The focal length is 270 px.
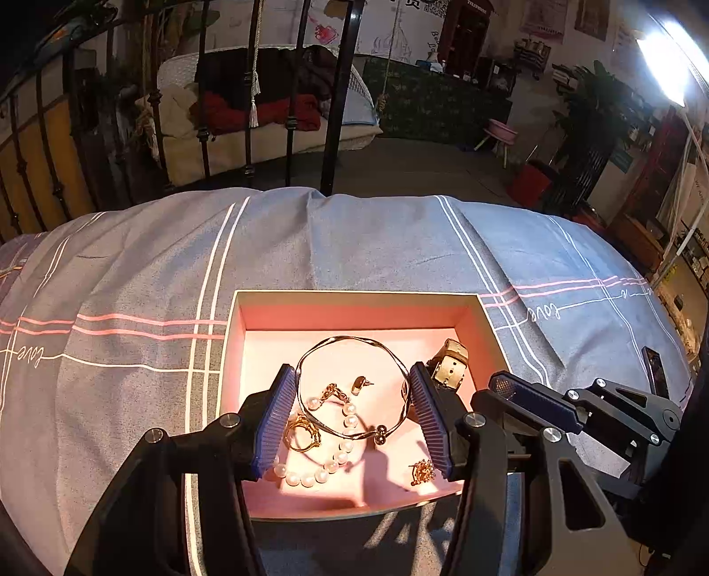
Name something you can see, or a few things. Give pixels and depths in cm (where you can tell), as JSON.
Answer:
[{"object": "gold ring", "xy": [302, 435]}, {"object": "pearl bracelet", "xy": [306, 480]}, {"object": "thin silver bangle", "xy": [355, 343]}, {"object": "gold flower earring", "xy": [424, 471], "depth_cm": 16.0}, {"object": "small stud", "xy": [360, 385], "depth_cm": 19.6}, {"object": "grey-blue striped bedspread", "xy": [133, 288], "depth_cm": 19.1}]

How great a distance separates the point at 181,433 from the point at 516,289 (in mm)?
366

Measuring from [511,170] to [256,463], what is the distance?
10.240 ft

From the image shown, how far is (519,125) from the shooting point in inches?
84.15

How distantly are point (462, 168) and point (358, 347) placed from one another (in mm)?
2202

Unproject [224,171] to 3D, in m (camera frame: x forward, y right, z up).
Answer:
(0.929, -0.526, 0.517)

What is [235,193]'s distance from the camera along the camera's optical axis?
1.028 feet

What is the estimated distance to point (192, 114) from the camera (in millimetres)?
861

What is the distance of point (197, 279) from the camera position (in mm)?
228

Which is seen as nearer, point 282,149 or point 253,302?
point 253,302

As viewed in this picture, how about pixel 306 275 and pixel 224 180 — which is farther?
pixel 224 180

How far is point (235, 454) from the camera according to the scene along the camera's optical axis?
0.205 feet

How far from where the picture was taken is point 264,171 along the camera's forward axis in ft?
3.625

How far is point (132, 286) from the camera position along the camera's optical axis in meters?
0.191

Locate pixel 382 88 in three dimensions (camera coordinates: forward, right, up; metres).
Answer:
(1.672, 0.222, 1.661)

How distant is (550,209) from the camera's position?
157.8cm

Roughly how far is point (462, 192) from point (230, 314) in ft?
5.821

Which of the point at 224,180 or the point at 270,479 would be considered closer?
the point at 270,479
